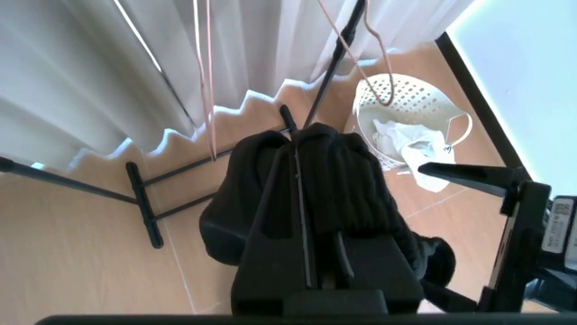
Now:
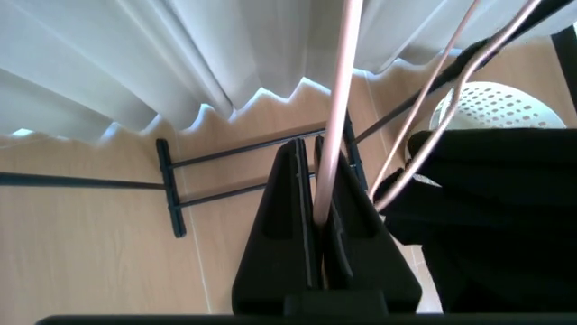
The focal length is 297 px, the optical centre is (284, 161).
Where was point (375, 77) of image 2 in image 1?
[309, 86]
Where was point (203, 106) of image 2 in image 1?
[167, 131]
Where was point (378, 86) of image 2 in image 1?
[312, 94]
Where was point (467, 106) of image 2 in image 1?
[383, 98]
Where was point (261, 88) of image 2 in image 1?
[215, 106]
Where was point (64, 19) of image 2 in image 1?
[54, 49]
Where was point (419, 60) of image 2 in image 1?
[341, 70]
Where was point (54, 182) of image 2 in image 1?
[52, 176]
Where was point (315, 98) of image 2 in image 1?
[262, 107]
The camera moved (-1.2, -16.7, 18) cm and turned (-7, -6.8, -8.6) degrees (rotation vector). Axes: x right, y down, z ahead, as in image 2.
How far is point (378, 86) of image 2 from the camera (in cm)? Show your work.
In image 1: (312, 94)
Lens distortion: small
Corrected for the turn = (312, 94) rotated by (7, 6.8, 8.6) degrees = (363, 61)
Shift in y = 61 - 86 = -25 px
Pixels from centre = 61 - 161 = -100 px
Depth = (focal length * move down - pixels from centre * move ahead) / shift = (297 * (-16.7) - (-100) * 18) / (-25) = (-4959.9 - (-1800)) / (-25) = -3159.9 / (-25) = 126.4 cm
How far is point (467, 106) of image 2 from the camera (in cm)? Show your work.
In image 1: (383, 98)
Lens distortion: small
Corrected for the turn = (383, 98) rotated by (7, 6.8, 8.6) degrees = (440, 75)
Shift in y = 75 - 106 = -31 px
Pixels from centre = 75 - 161 = -86 px
Depth = (focal length * move down - pixels from centre * move ahead) / shift = (297 * (-16.7) - (-86) * 18) / (-31) = (-4959.9 - (-1548)) / (-31) = -3411.9 / (-31) = 110.1 cm
